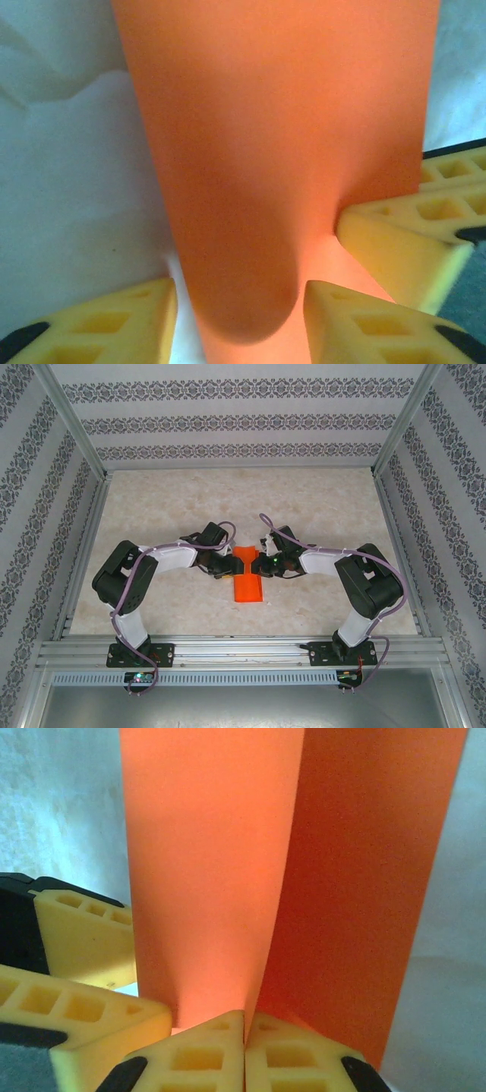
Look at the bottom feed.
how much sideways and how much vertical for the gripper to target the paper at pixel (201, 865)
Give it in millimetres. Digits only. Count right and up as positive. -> [-13, +47]
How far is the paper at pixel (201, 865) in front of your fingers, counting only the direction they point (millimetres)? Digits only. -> 18
